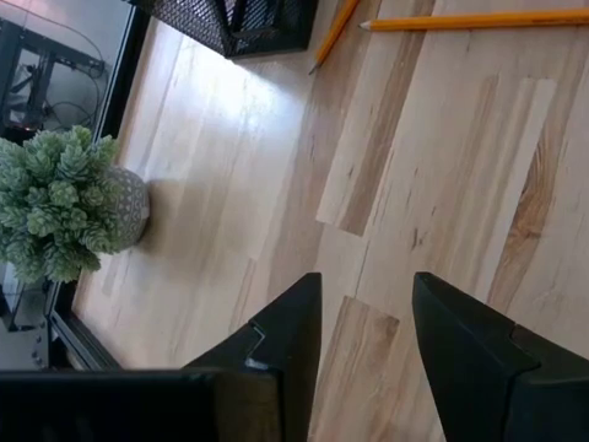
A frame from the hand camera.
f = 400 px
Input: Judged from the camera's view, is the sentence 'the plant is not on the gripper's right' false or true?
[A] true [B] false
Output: A
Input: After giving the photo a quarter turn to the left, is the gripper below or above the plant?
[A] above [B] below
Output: A
